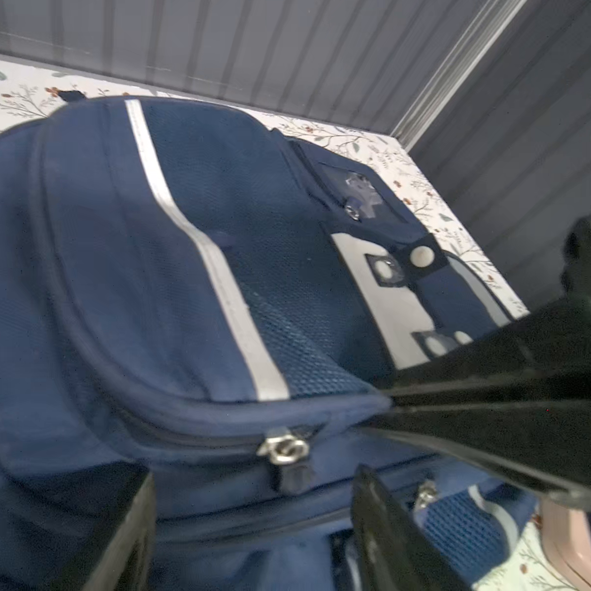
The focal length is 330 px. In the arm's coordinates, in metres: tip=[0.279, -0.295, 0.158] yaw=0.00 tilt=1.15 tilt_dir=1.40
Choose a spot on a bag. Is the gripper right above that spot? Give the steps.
Bag: pixel (154, 288)
Spot straight below the gripper: (226, 497)
Gap right in the picture ≈ -0.036 m
Gap up in the picture ≈ 0.053 m
Picture right, in the arm's axes = (cos(yaw), sin(yaw)) = (cos(0.00), sin(0.00)) = (1.000, 0.000)
Picture up, in the arm's axes = (-sin(yaw), cos(yaw)) = (0.000, 1.000)
Move = gap right * picture right + gap up * picture up = -0.036 * (1.000, 0.000) + 0.053 * (0.000, 1.000) = (-0.036, 0.053) m
New position = tip + move = (0.279, -0.295) + (-0.036, 0.053) = (0.243, -0.242) m
Distance to move = sqrt((-0.036)^2 + 0.053^2) = 0.064 m
Lined up (within 0.02 m)? 0.064 >= 0.02, so no
